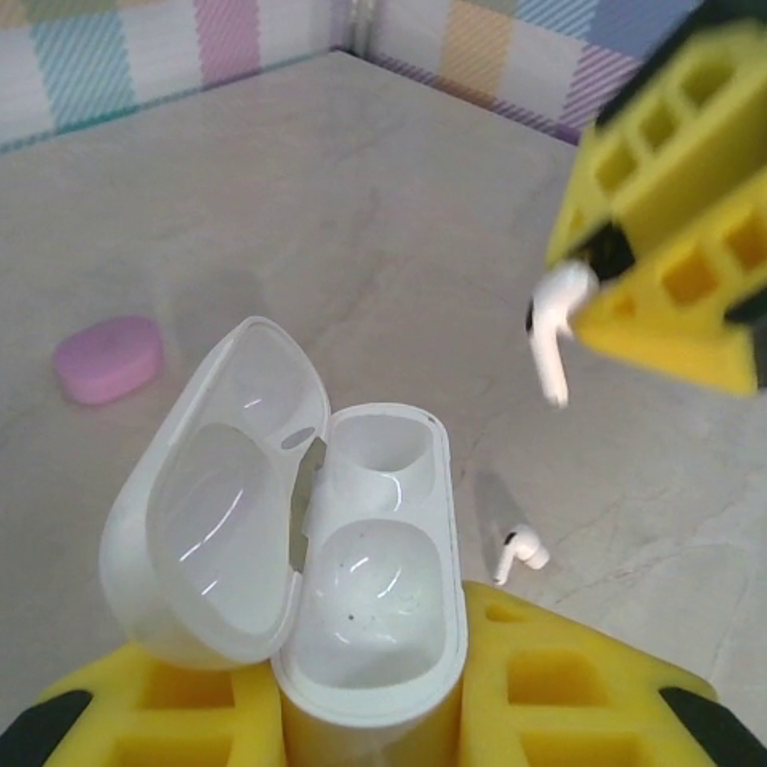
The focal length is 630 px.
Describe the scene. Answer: Two yellow grippers are working over a pale, marble-look surface. One holds an open, empty white earbud case while the other holds a white earbud, and a second earbud lies on the surface. A pink rounded object sits to the left, with plaid fabric or paneling behind.
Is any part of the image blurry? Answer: Yes, the upper-right gripper is blurred
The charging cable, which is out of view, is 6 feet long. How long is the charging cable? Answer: 6 feet
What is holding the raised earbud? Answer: A yellow gripper on the right
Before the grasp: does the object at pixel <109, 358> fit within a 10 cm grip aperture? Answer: yes
